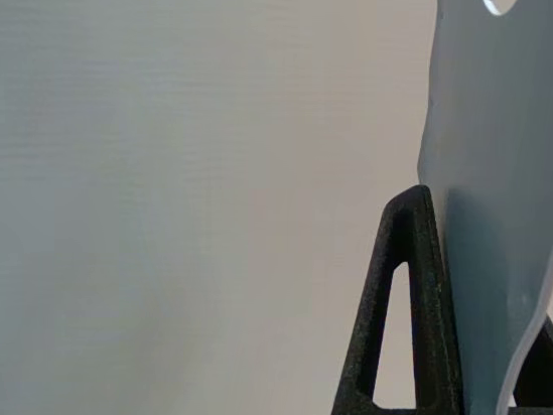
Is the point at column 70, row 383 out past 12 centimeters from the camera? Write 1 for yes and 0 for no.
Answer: 1
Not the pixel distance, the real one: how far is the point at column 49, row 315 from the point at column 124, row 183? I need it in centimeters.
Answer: 4.3 centimeters.
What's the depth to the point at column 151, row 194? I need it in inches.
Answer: 7.8 inches.
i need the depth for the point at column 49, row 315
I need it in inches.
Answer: 7.7 inches.
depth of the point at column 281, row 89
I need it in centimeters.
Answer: 20.8 centimeters.
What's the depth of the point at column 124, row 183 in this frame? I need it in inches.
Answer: 7.5 inches.
